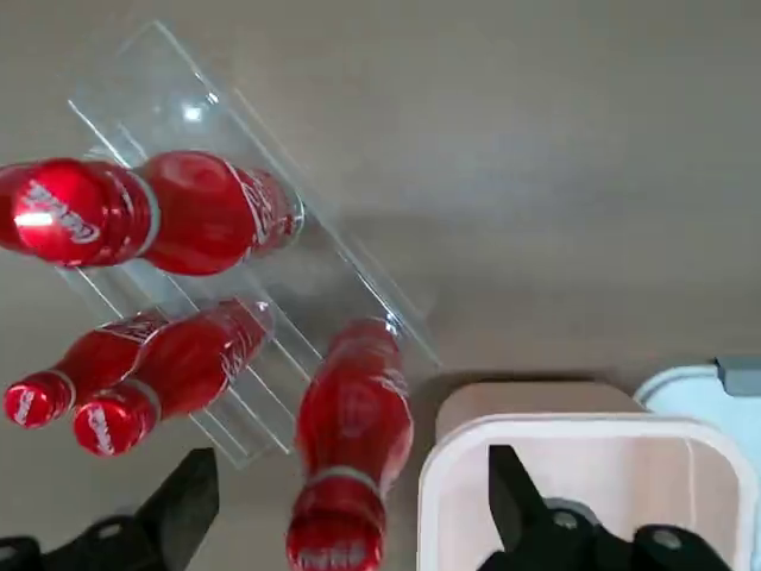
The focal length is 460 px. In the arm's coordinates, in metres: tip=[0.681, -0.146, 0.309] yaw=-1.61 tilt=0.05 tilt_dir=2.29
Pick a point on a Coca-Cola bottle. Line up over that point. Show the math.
Coca-Cola bottle: pixel (351, 441)
Spot straight below the gripper: (356, 448)
Error right in the image ≈ -0.002 m
Error up in the image ≈ 0.001 m
Image right, in the arm's axes = (cos(yaw), sin(yaw)) = (cos(-1.61), sin(-1.61)) = (-0.039, -0.999)
Image up, in the arm's axes = (-sin(yaw), cos(yaw)) = (0.999, -0.039)
Move = error right × image right + error up × image up = -0.002 × (-0.039, -0.999) + 0.001 × (0.999, -0.039) = (0.001, 0.002) m
New position = tip + move = (0.681, -0.146) + (0.001, 0.002) = (0.682, -0.144) m
Length of the move = √(0.001² + 0.002²) = 0.002 m
Lined up before moving (within 0.02 m)? 0.002 < 0.02, so yes
